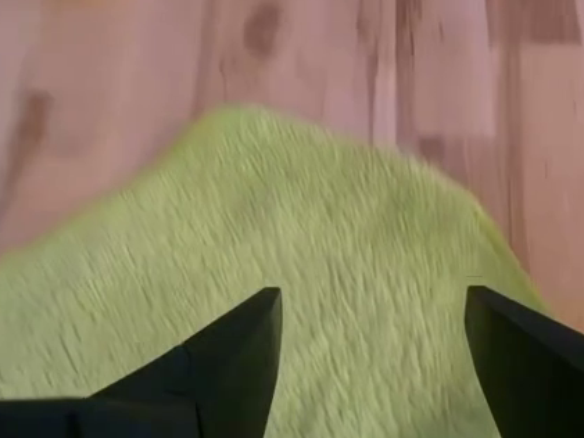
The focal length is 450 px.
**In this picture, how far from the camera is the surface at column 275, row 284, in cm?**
19.1 centimeters

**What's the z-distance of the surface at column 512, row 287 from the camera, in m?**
0.177 meters

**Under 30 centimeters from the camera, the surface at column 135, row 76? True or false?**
true

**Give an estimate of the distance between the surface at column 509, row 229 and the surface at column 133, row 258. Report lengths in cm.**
16.4 centimeters

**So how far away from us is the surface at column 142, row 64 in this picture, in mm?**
241 millimeters

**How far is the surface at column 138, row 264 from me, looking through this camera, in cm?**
20.2 centimeters

